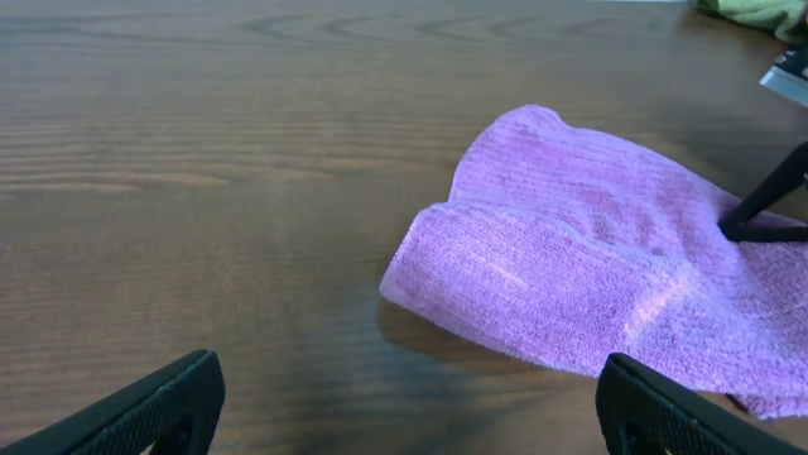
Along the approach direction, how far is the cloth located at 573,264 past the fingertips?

0.127 meters.

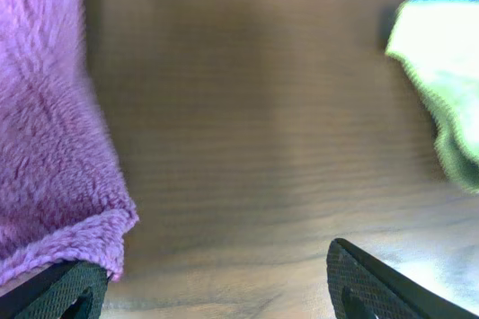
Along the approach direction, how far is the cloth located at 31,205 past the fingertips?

0.019 meters.

